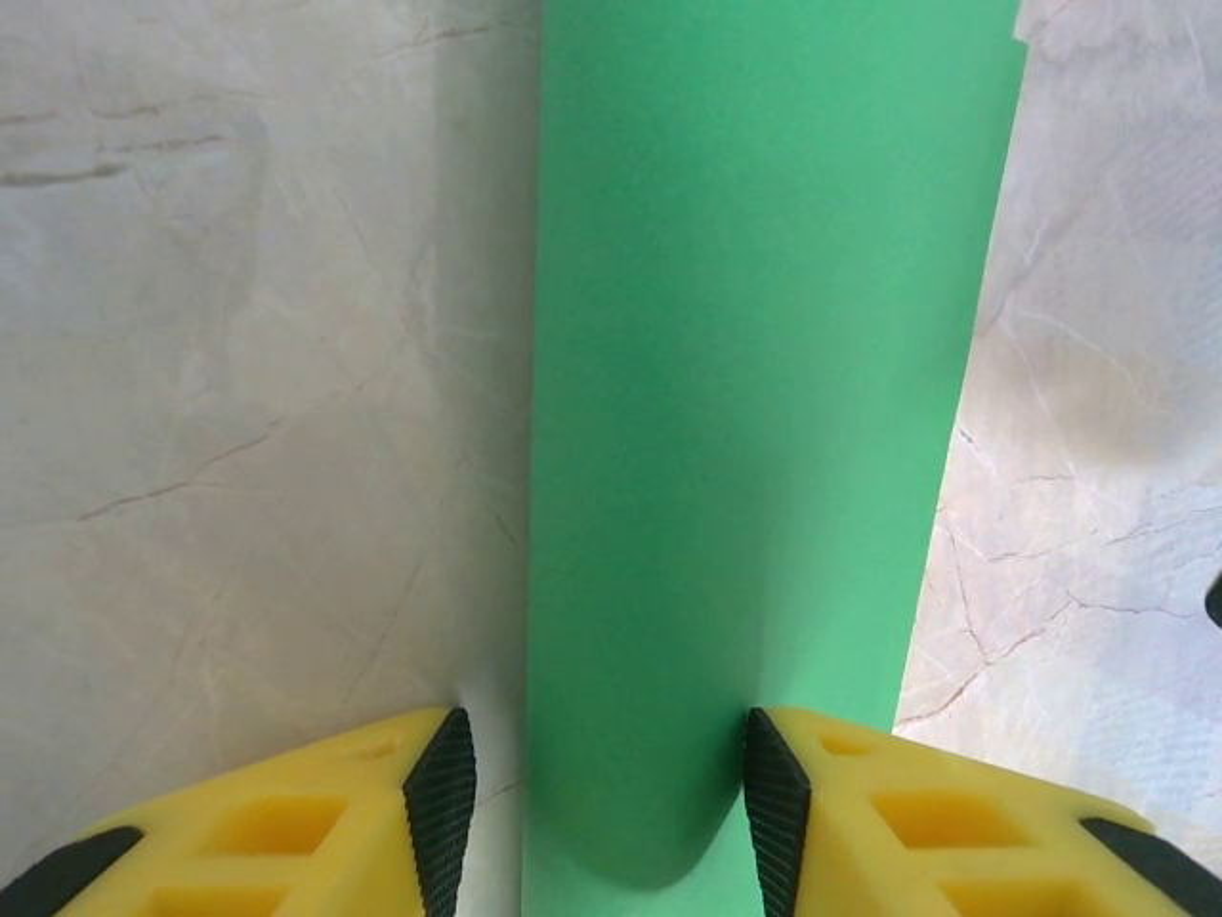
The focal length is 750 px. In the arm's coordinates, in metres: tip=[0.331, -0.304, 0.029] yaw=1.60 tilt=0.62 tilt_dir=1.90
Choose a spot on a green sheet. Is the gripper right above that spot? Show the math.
Green sheet: at (770, 176)
Where the gripper would land: (589, 729)
Error right in the image ≈ 0.025 m
Error up in the image ≈ 0.066 m
Image right, in the arm's axes = (cos(yaw), sin(yaw)) = (cos(1.60), sin(1.60)) = (-0.029, 1.000)
Image up, in the arm's axes = (-sin(yaw), cos(yaw)) = (-1.000, -0.029)
Move = error right * image right + error up * image up = 0.025 * (-0.029, 1.000) + 0.066 * (-1.000, -0.029) = (-0.067, 0.023) m
Goal = tip + move = (0.331, -0.304) + (-0.067, 0.023) = (0.264, -0.281) m
Length of the move = sqrt((-0.067)^2 + 0.023^2) = 0.071 m
Lined up (within 0.02 m)? 0.071 >= 0.02, so no
